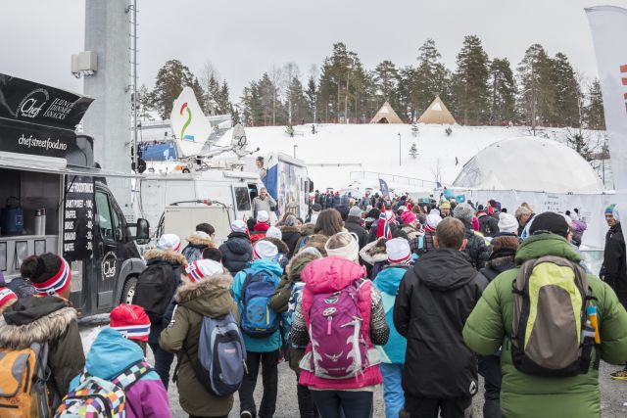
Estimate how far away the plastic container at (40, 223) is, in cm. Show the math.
Opposite edges: (40, 208), (40, 235)
Real span ≈ 35.2 cm
Apparent span = 235 - 208 = 27 px
Focal length ≈ 560 px
Depth = focal length * real span / apparent span = 560 * 35.2 / 27 = 730.1 cm
